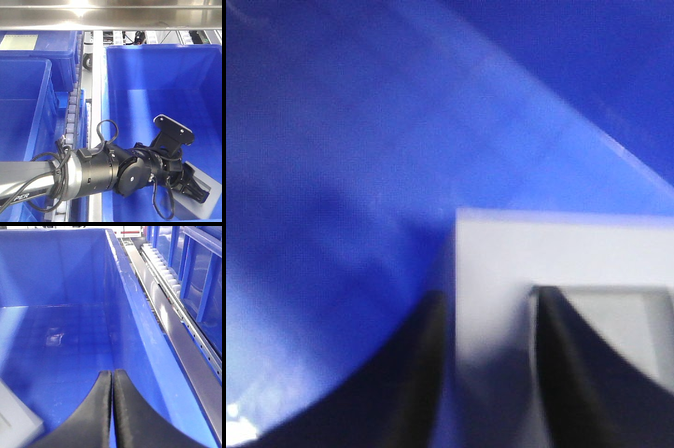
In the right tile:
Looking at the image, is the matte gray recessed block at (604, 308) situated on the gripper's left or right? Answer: Looks like right.
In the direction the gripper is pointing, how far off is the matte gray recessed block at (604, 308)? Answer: Close to 0.032m.
